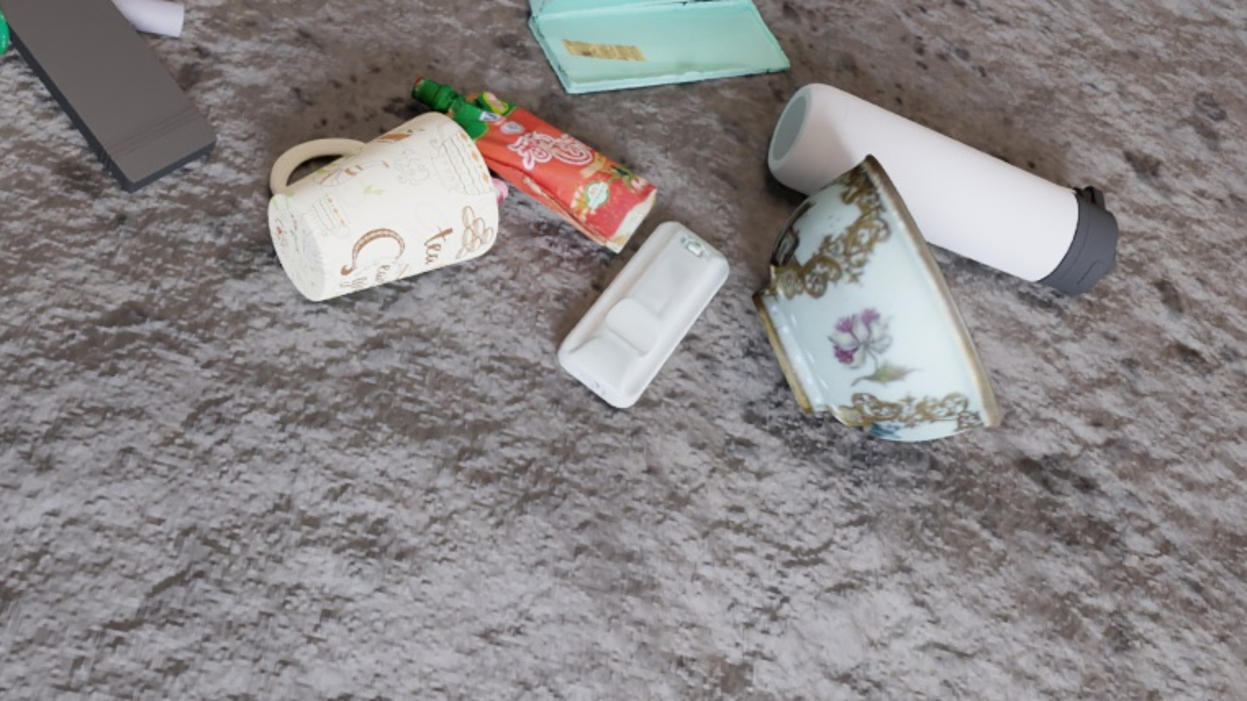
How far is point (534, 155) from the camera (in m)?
0.851
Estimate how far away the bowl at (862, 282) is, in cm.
82.1
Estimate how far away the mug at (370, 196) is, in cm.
79.4
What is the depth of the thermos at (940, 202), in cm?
97.2
